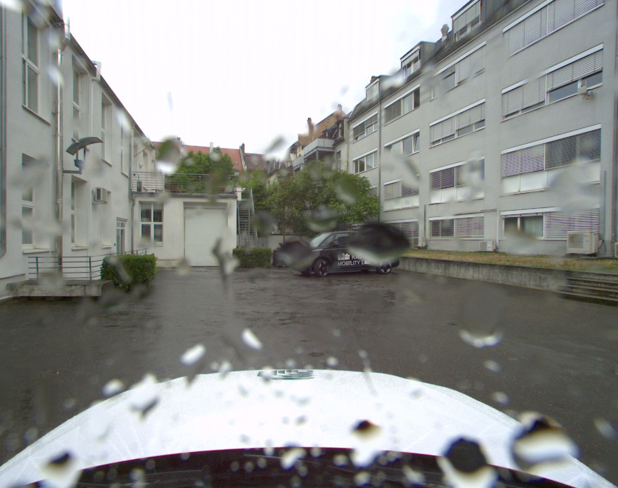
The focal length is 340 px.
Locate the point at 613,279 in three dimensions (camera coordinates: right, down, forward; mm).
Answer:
(7338, 856, 8934)

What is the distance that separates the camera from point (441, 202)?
72.5ft

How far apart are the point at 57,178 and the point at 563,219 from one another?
62.8 feet

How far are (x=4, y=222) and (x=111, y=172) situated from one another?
8239 millimetres

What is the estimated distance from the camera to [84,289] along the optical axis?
23.2ft

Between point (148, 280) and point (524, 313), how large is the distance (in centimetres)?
905

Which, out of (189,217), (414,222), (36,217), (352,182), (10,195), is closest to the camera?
(10,195)

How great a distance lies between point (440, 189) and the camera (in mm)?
22329

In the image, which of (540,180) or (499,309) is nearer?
(499,309)

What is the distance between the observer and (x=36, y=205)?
9.00 metres

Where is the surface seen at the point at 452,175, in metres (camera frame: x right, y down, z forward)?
(9.56, -4.59, 23.83)

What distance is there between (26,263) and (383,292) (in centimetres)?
941

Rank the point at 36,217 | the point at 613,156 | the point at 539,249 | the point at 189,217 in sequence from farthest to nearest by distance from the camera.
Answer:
the point at 189,217 > the point at 539,249 > the point at 613,156 > the point at 36,217

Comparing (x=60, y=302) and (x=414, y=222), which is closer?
(x=60, y=302)

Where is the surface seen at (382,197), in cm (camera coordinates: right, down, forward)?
(583, -377, 2812)

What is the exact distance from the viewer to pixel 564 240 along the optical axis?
15457 mm

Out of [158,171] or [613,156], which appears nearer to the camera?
[613,156]

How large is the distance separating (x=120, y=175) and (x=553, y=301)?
56.4 ft

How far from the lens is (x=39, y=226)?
29.7ft

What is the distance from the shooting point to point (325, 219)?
88.3ft

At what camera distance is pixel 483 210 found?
62.7ft

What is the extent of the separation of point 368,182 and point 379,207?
3.09 m

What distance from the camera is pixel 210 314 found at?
756 inches
